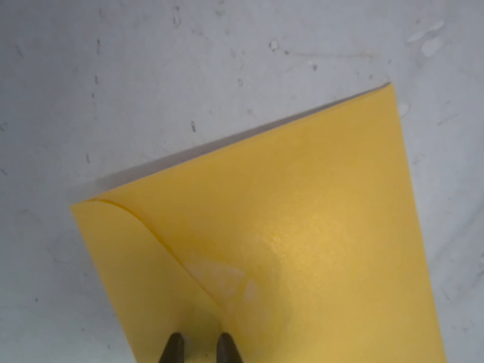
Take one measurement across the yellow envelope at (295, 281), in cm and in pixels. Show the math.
Real size ≈ 11.5 cm
Edge pixels: (129, 344), (421, 234)
Apparent size = √((421 − 129)² + (344 − 234)²) = 312 px
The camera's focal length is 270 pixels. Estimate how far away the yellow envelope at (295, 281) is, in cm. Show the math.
Depth = focal length × real size / apparent size = 270 × 11.5 / 312 = 10.0 cm
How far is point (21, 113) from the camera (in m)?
0.093
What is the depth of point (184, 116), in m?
0.090
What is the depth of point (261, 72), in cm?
8.6
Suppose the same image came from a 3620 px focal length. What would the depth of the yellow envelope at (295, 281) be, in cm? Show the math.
Depth = focal length × real size / apparent size = 3620 × 11.5 / 312 = 133.4 cm
